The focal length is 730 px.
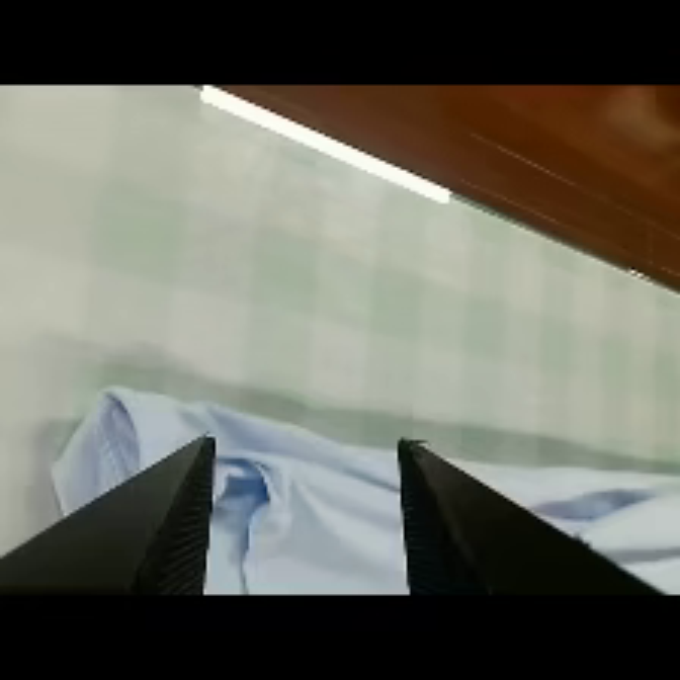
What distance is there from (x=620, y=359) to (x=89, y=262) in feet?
1.296

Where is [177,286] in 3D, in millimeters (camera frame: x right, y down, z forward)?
(-60, -28, 317)

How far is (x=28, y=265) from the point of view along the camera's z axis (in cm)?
27.5

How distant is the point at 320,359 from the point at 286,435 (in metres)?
0.043

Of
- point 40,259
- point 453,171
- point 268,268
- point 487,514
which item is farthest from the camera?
point 453,171

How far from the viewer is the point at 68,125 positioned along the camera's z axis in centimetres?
28.8

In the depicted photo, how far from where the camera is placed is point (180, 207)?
1.051 feet

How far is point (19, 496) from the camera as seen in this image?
0.273m

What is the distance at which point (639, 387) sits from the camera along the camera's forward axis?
542 millimetres

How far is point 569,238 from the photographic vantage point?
518mm

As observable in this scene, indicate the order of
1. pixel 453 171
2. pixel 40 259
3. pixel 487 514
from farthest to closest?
pixel 453 171 > pixel 40 259 > pixel 487 514

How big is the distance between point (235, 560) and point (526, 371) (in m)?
0.234

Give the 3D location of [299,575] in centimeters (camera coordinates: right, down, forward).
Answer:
(-0.8, 10.7, 35.0)

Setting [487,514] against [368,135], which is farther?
[368,135]

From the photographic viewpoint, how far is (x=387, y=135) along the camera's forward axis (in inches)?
16.25

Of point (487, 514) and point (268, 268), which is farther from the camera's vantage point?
point (268, 268)

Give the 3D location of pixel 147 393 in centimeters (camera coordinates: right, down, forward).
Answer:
(-7.0, 1.7, 30.3)

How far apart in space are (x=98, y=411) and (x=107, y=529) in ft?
0.711

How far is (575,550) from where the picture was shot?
0.081 meters

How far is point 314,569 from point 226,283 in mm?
145

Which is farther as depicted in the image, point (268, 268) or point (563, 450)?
point (563, 450)

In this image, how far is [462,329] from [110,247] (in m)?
0.219

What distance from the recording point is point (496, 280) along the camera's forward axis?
45.3 centimetres
